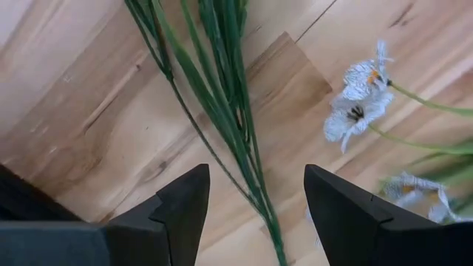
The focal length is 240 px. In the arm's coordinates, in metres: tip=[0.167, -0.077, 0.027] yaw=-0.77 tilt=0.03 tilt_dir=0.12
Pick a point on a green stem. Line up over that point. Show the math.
Green stem: at (221, 111)
Spot straight below the gripper: (252, 142)
Gap right in the image: about -0.019 m
Gap up in the image: about 0.022 m
Image right, in the arm's axes = (cos(yaw), sin(yaw)) = (cos(-0.77), sin(-0.77)) = (0.718, -0.696)
Image up, in the arm's axes = (-sin(yaw), cos(yaw)) = (0.696, 0.718)
Move = gap right * image right + gap up * image up = -0.019 * (0.718, -0.696) + 0.022 * (0.696, 0.718) = (0.002, 0.029) m
Target = tip + move = (0.167, -0.077) + (0.002, 0.029) = (0.169, -0.048) m
Length of the move = sqrt(0.002^2 + 0.029^2) = 0.029 m
Lined up before moving (within 0.02 m)? 0.029 >= 0.02, so no
